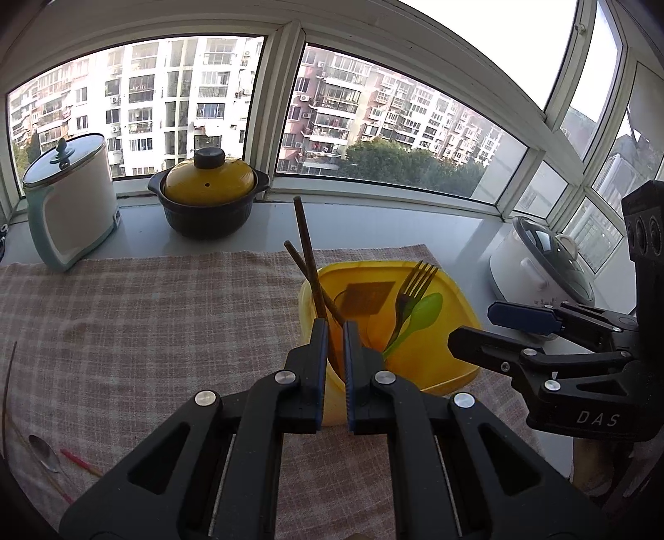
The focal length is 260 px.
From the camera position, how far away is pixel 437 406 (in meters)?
0.07

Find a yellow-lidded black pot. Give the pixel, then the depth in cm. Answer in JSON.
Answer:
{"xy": [207, 195], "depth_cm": 30.8}

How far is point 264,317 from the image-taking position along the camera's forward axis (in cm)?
30.6

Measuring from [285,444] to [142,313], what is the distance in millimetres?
226

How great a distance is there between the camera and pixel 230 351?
262 millimetres

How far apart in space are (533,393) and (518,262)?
418mm

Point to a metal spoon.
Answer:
(43, 453)

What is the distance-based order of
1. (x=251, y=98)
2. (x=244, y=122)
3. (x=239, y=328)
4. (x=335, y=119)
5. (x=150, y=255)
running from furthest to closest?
(x=335, y=119) > (x=244, y=122) > (x=251, y=98) > (x=150, y=255) > (x=239, y=328)

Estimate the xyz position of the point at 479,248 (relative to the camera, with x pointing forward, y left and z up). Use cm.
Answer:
(60.3, -39.4, 5.6)

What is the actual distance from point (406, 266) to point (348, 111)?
39.5 centimetres

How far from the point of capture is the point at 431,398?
0.07 metres

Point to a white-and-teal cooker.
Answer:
(70, 203)

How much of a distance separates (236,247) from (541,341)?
0.62 meters

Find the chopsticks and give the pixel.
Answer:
(309, 258)

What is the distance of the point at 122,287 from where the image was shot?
0.854ft

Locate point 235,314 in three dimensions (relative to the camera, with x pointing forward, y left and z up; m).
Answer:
(0.295, 0.118, -0.055)

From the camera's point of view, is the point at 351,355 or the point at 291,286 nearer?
the point at 351,355

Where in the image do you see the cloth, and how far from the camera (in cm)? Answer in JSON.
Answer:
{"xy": [145, 333], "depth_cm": 23.7}

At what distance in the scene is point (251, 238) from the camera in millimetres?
399

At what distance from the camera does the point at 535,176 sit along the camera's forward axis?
0.81 meters

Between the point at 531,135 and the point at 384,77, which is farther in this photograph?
the point at 531,135

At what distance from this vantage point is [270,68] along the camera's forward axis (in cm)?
31.3

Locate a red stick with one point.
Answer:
(80,462)
